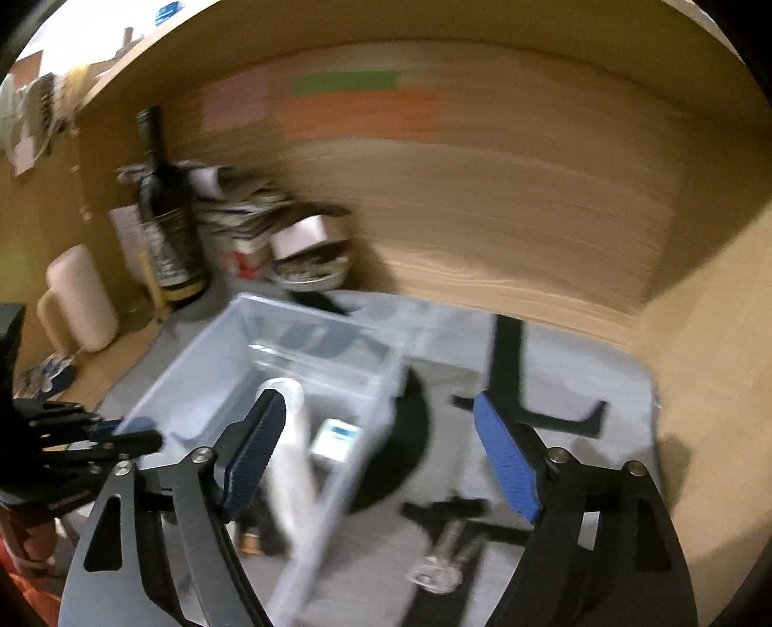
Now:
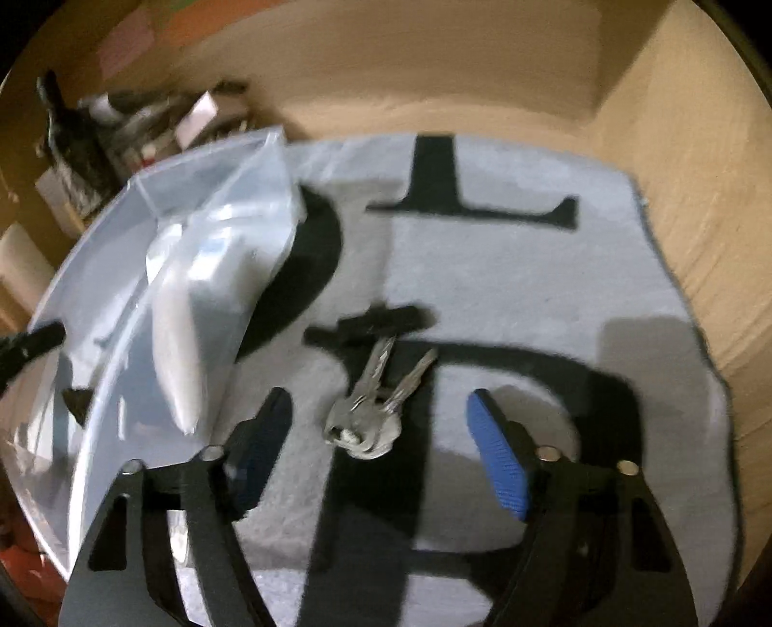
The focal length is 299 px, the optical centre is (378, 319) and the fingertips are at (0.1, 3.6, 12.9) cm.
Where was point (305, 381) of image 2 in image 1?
[399, 542]
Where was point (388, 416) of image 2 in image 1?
[454, 569]
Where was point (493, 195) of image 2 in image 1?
[546, 400]
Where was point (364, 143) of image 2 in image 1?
[450, 315]
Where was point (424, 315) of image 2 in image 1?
[485, 507]
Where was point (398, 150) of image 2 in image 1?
[478, 333]
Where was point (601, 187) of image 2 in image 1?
[628, 391]
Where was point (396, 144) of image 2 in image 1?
[477, 325]
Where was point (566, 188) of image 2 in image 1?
[602, 393]
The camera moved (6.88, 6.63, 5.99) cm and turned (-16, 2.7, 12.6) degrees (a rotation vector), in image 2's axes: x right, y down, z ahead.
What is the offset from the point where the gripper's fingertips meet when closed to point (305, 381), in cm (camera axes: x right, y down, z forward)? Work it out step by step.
In image 1: (399, 542)
Lens distortion: too large to triangulate
Depth ≈ 13.9 cm
Right of the camera ≈ -3.5 cm
Down from the camera ≈ 3.0 cm
From the fingertips = (right, down, depth) − fingertips = (-3.5, 3.0, 13.9) − (0.1, 3.6, 12.9) = (-3.6, -0.6, 1.0) cm
Between the fingers? maybe
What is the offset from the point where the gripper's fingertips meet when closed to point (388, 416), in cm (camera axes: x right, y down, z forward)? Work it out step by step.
In image 1: (454, 569)
Lens distortion: too large to triangulate
Depth ≈ 11.9 cm
Right of the camera = (x − centre x) × depth / focal length = (388 − 378) × 11.9 / 299 = 0.4 cm
Down from the camera = (y − centre y) × depth / focal length = (416 − 319) × 11.9 / 299 = 3.9 cm
From the fingertips = (right, down, depth) − fingertips = (0.4, 3.9, 11.9) − (0.1, 3.6, 12.9) = (0.3, 0.3, -1.0) cm
Between the fingers? yes
